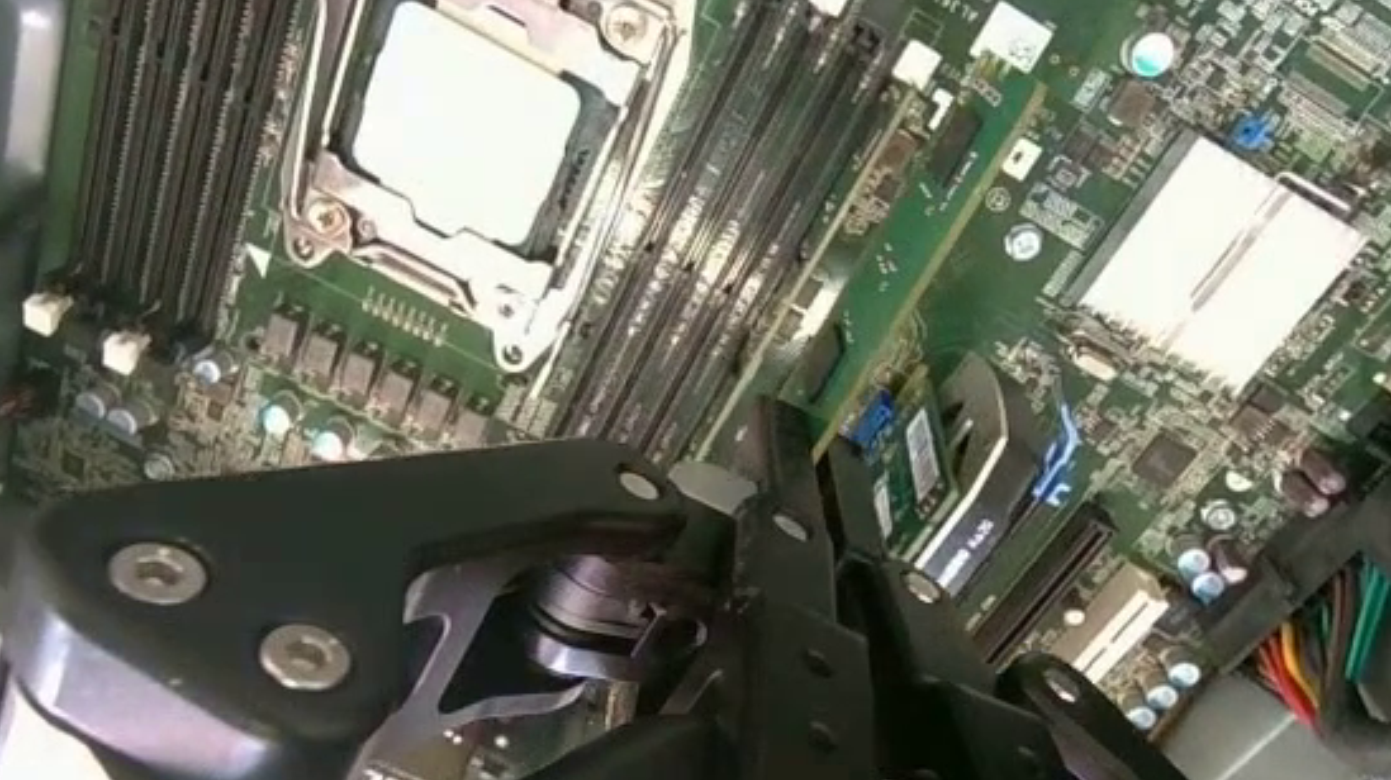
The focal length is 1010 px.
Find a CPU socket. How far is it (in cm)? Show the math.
Pixel: (492, 84)
Opposite edges: (297, 101), (642, 172)
Size in pixels = √((642 - 297)² + (172 - 101)²) = 352 px
Actual size ≈ 7.9 cm
Depth = focal length × actual size / size in pixels = 1010 × 7.9 / 352 = 22.7 cm
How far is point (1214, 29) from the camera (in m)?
0.200
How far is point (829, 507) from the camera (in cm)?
14.9
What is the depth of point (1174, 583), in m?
0.262
